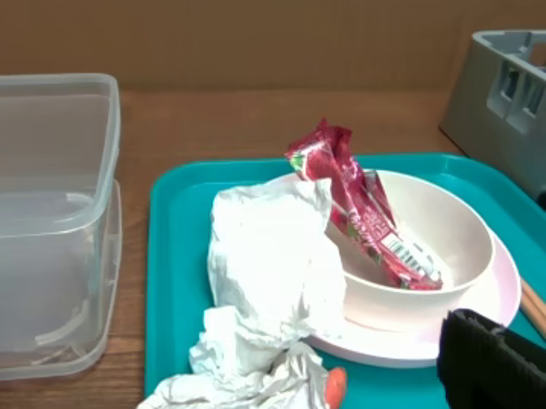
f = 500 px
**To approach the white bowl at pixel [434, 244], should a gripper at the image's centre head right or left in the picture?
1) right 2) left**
1

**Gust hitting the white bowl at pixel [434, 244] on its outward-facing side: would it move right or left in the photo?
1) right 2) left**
2

